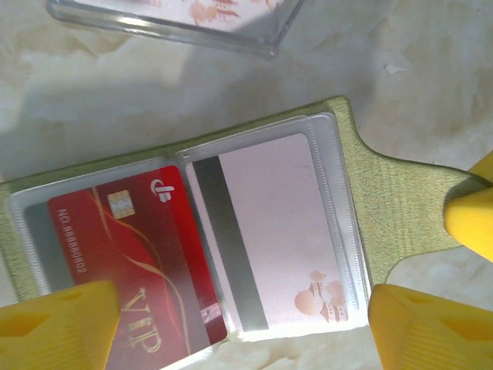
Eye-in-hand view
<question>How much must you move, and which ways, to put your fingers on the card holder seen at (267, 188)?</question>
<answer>right: 0.4 inches, up: 0.6 inches, forward: 1.8 inches</answer>
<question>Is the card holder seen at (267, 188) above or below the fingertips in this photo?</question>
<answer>above</answer>
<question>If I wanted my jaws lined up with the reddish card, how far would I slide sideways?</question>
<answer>left: 1.9 inches</answer>
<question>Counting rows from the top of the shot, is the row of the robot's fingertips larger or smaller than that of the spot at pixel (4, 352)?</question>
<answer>smaller</answer>
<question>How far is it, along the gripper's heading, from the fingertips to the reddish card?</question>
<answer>around 1.5 inches</answer>
